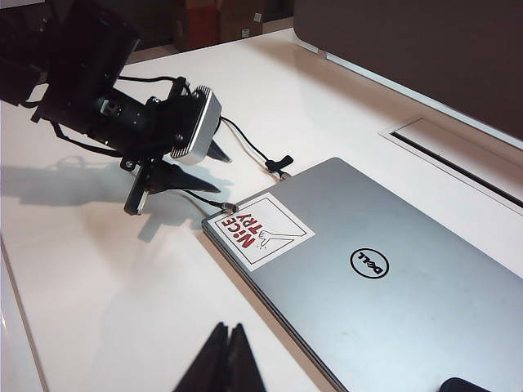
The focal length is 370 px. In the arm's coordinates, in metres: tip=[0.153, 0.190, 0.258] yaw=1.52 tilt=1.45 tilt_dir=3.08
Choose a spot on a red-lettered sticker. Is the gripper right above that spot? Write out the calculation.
Red-lettered sticker: at (255, 231)
Where the gripper would land: below the image
Offset right in the image ≈ 0.007 m
Offset up in the image ≈ 0.255 m
Image right, in the arm's axes = (cos(yaw), sin(yaw)) = (cos(1.52), sin(1.52)) = (0.051, 0.999)
Image up, in the arm's axes = (-sin(yaw), cos(yaw)) = (-0.999, 0.051)
Move = offset right × image right + offset up × image up = 0.007 × (0.051, 0.999) + 0.255 × (-0.999, 0.051) = (-0.254, 0.020) m
Goal = tip + move = (0.153, 0.190) + (-0.254, 0.020) = (-0.101, 0.210) m
Length of the move = √((-0.254)² + 0.020²) = 0.255 m
Lined up (within 0.02 m)? 0.255 ≥ 0.02, so no
